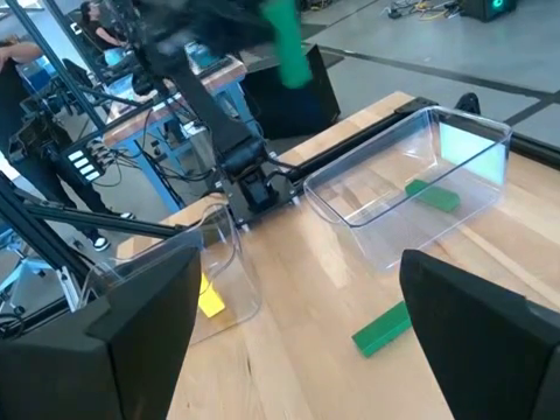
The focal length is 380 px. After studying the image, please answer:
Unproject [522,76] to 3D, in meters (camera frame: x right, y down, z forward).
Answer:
(1.408, -0.779, 2.238)

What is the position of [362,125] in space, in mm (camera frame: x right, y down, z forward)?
(173, -179, 805)

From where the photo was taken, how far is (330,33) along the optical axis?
14.926 ft

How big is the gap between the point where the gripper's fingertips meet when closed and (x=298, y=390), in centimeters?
35.5

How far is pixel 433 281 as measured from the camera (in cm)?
8.9

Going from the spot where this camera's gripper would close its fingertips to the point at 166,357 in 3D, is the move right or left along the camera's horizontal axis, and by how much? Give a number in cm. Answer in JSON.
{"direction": "left", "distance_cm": 3.2}

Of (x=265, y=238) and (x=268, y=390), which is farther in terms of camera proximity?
(x=265, y=238)

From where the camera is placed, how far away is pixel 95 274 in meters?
0.606

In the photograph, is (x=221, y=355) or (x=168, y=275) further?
(x=221, y=355)

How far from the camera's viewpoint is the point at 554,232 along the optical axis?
0.447 metres

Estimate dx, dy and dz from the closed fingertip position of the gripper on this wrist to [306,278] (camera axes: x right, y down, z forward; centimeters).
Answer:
(3.1, 8.0, 43.3)

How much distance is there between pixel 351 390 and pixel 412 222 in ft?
0.721

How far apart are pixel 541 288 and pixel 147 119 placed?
1.683 metres

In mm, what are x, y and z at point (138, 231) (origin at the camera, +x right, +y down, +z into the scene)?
(-250, 38, 654)

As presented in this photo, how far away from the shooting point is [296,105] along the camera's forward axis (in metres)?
2.561

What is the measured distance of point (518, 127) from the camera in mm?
1876

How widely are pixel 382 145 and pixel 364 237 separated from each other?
0.225 m

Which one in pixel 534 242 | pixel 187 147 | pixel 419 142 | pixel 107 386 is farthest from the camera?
pixel 187 147

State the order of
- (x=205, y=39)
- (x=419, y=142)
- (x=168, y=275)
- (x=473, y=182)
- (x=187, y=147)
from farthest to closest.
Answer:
1. (x=187, y=147)
2. (x=419, y=142)
3. (x=473, y=182)
4. (x=205, y=39)
5. (x=168, y=275)

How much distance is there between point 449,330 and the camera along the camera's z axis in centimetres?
8.4

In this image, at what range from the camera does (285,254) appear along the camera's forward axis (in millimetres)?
600

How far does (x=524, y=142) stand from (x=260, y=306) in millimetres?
452

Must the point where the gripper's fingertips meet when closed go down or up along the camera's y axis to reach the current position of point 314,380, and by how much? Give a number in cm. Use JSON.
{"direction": "down", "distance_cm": 17.0}

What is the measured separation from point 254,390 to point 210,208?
1.357 feet

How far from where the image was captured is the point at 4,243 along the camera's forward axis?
7.681ft

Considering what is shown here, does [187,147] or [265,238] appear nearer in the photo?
[265,238]

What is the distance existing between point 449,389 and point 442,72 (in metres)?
2.975
